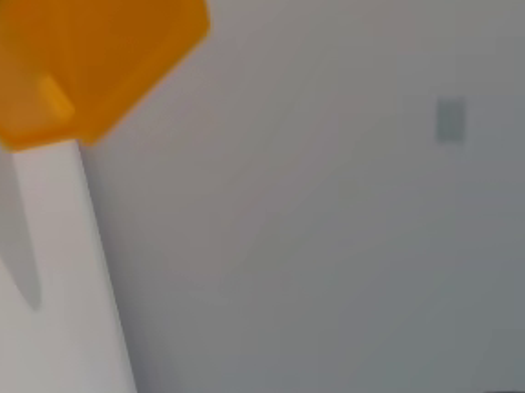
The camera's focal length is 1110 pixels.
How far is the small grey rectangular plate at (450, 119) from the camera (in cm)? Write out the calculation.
True span ≈ 3.2 cm
Edges: (451, 97), (451, 143)
Span in the image = 143 − 97 = 46 px
Depth = focal length × true span ÷ span in the image = 1110 × 3.2 ÷ 46 = 77.2 cm
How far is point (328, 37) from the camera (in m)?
0.80
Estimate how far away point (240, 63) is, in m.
0.80
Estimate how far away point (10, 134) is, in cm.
43.9
